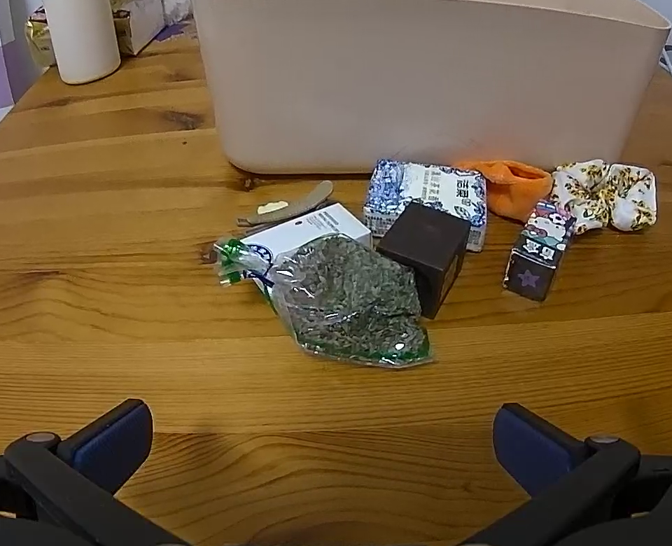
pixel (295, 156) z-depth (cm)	29.7
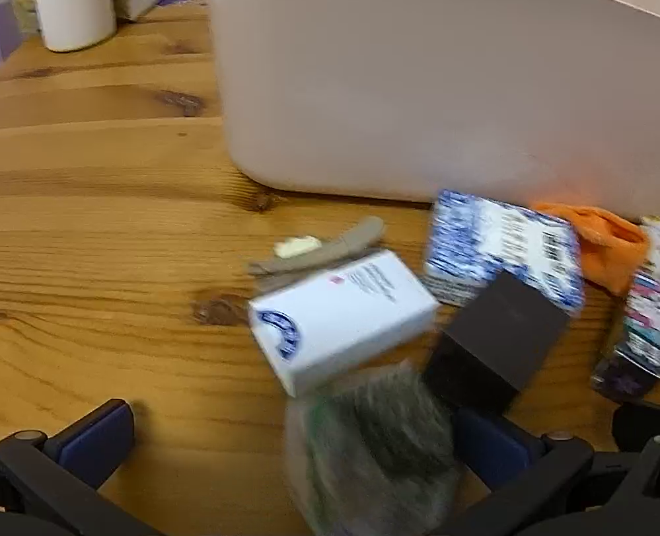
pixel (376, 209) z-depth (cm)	22.4
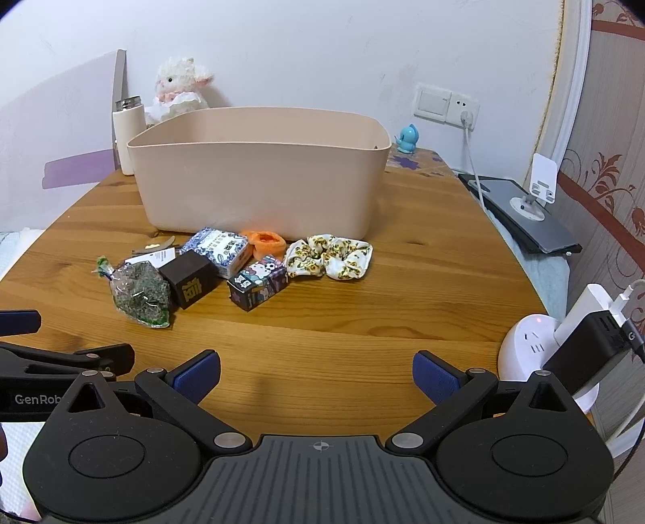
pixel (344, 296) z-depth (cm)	27.8
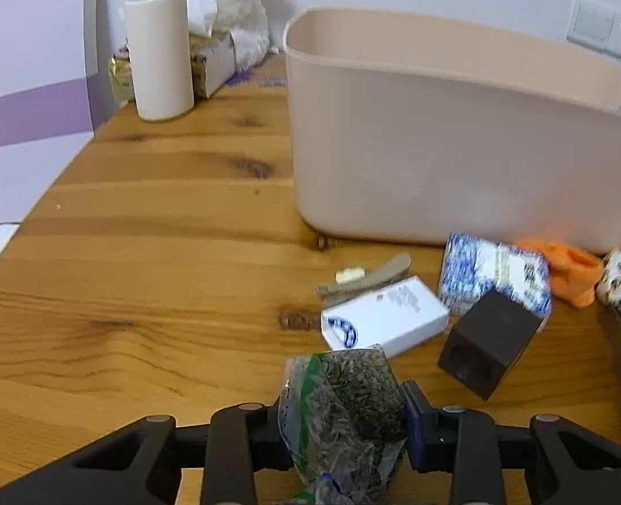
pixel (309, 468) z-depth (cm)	10.0
